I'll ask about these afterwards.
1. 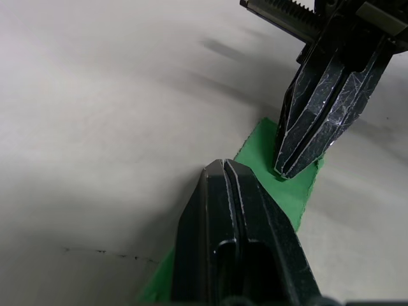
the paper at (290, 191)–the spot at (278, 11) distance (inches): 3.5
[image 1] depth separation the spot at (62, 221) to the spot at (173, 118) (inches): 1.4
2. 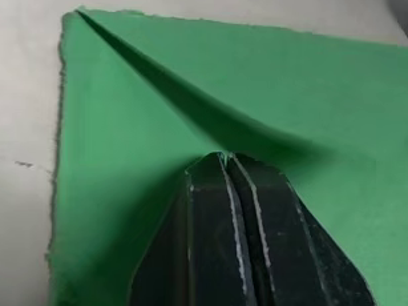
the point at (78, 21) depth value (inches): 4.2
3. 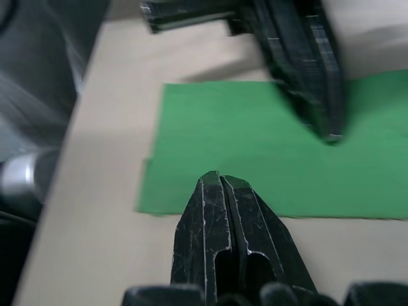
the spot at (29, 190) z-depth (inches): 10.6
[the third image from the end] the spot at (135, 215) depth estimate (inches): 3.5
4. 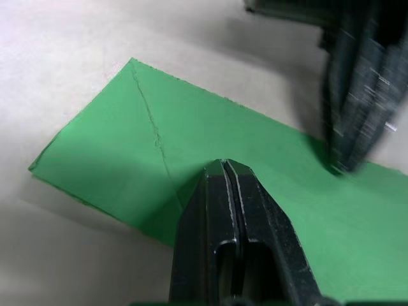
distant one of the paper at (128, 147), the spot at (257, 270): paper at (128, 147)
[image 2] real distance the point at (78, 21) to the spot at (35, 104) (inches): 0.9
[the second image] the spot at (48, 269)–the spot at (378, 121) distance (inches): 3.0
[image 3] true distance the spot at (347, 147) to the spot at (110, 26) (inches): 6.8
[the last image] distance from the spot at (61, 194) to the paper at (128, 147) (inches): 1.2
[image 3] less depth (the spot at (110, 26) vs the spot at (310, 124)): spot at (310, 124)
